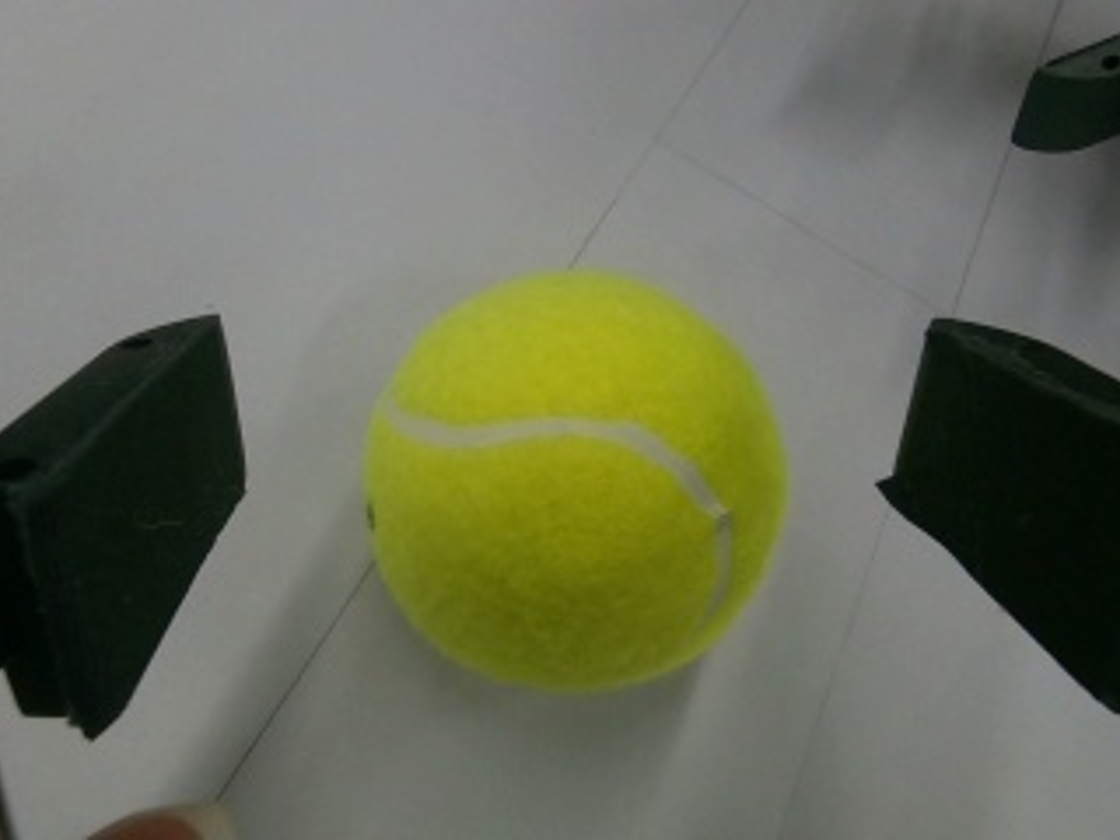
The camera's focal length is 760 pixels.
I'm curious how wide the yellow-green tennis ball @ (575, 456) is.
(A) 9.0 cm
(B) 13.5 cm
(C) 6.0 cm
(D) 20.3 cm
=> C
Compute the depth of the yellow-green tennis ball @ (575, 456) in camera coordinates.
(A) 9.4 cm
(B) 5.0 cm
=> A
